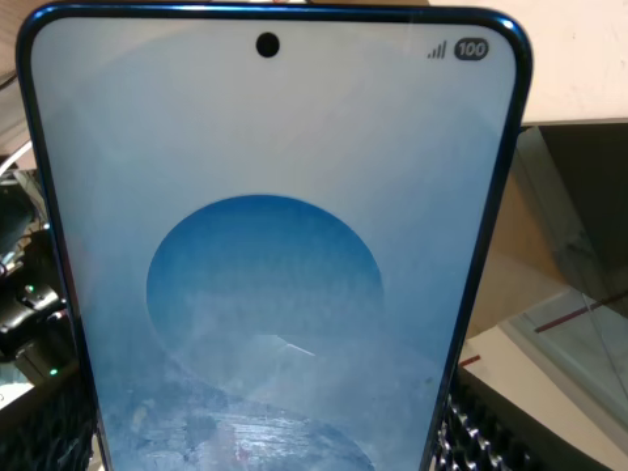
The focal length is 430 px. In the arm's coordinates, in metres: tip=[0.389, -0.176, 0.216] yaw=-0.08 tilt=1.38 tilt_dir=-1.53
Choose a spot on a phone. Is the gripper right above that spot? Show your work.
Phone: pixel (274, 141)
Where the gripper would land: (266, 386)
Offset right in the image ~ 0.029 m
Offset up in the image ~ 0.016 m
Image right, in the arm's axes = (cos(yaw), sin(yaw)) = (cos(-0.08), sin(-0.08)) = (0.997, -0.080)
Image up, in the arm's axes = (-sin(yaw), cos(yaw)) = (0.080, 0.997)
Move = offset right * image right + offset up * image up = 0.029 * (0.997, -0.080) + 0.016 * (0.080, 0.997) = (0.030, 0.014) m
Target = tip + move = (0.389, -0.176) + (0.030, 0.014) = (0.419, -0.162) m
Distance to move = sqrt(0.030**2 + 0.014**2) = 0.033 m
Lined up (within 0.02 m)? 0.033 >= 0.02, so no
